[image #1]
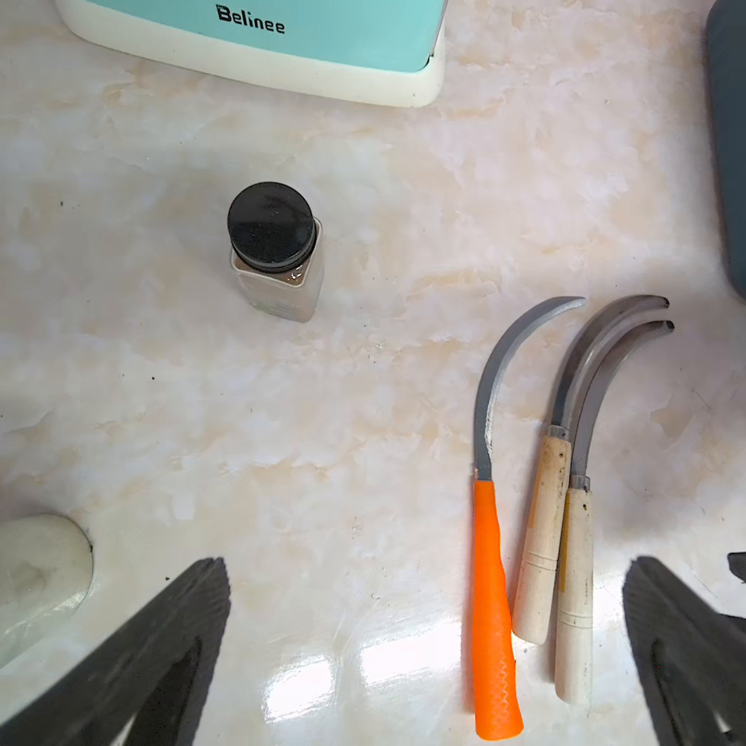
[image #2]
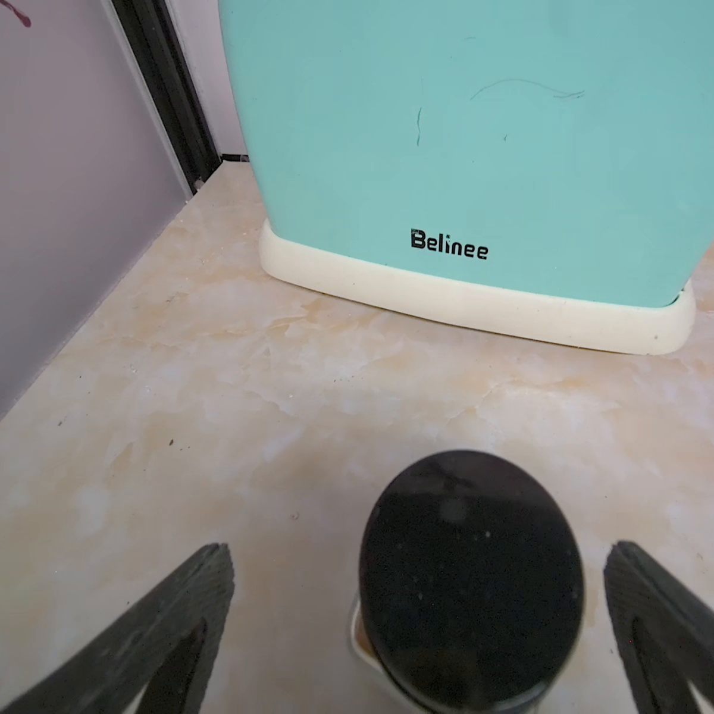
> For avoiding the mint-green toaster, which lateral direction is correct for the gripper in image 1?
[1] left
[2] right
[2] right
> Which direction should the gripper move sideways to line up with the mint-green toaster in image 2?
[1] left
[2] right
[2] right
